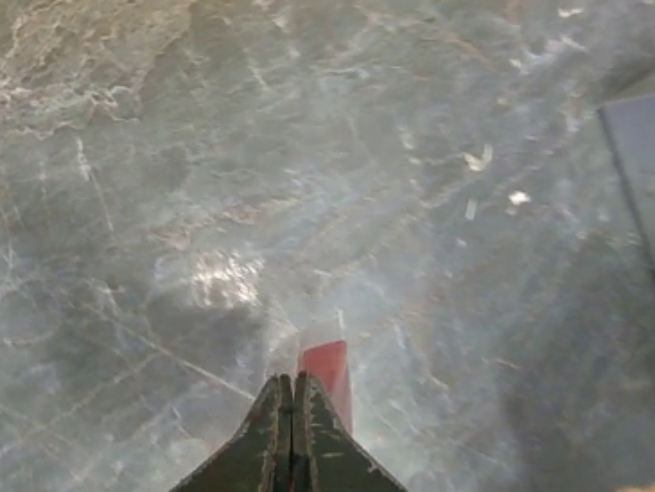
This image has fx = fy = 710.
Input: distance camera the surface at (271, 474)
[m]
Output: Maybe 0.09 m.
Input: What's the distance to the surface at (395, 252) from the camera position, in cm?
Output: It's about 26 cm away.
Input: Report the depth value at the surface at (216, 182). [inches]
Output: Approximately 9 in.
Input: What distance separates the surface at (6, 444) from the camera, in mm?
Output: It's 201 mm away.
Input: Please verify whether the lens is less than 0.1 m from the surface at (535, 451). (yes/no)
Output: no
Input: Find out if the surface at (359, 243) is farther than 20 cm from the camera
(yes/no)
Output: yes
